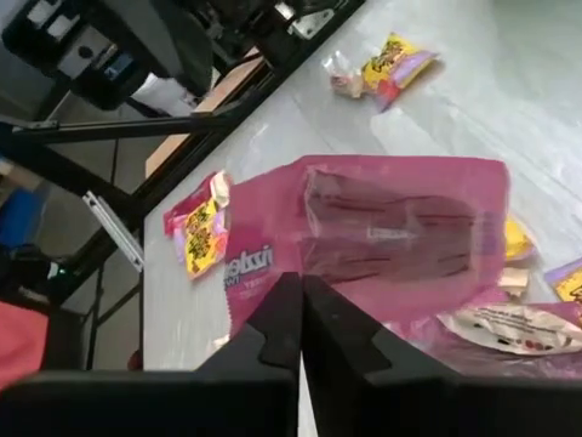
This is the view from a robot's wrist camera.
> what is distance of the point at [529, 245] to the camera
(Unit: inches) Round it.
Roughly 10 inches
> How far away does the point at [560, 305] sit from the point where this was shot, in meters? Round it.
Roughly 0.23 meters
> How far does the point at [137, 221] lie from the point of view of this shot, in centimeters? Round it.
Roughly 66 centimeters
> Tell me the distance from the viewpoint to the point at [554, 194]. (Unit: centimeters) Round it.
Roughly 27 centimeters
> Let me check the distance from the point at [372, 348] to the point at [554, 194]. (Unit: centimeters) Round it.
Roughly 26 centimeters
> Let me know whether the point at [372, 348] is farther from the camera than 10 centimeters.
No
